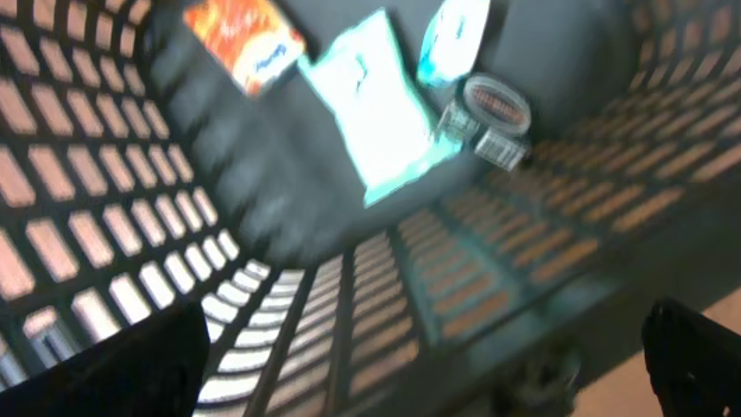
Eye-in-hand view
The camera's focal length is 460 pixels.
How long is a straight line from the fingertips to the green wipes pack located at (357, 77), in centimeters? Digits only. 25.0
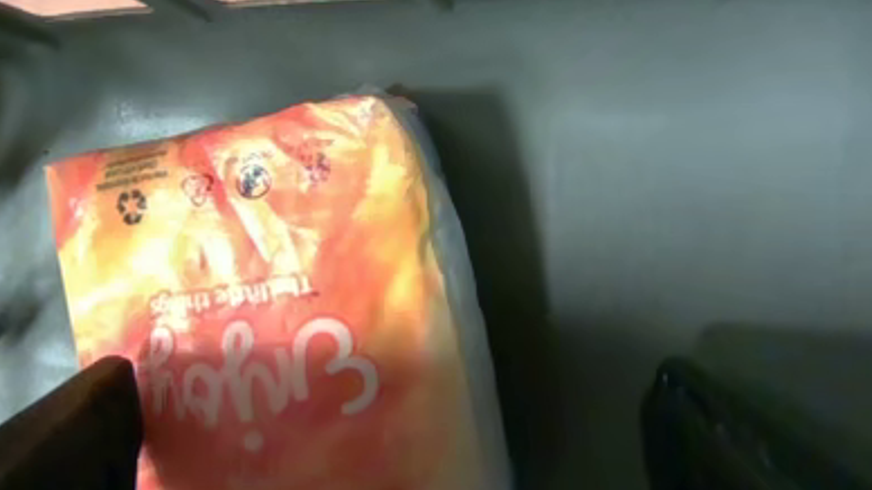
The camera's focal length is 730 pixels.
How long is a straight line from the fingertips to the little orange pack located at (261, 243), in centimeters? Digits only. 2.6
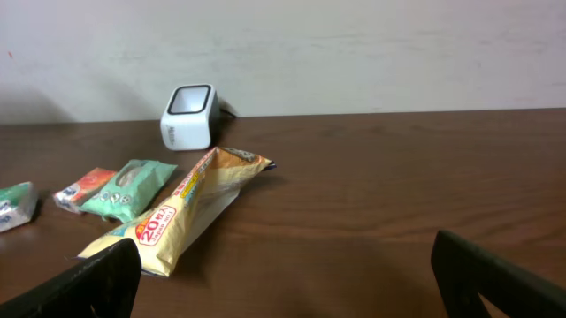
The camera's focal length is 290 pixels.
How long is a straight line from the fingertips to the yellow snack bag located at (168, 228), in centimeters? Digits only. 18.3
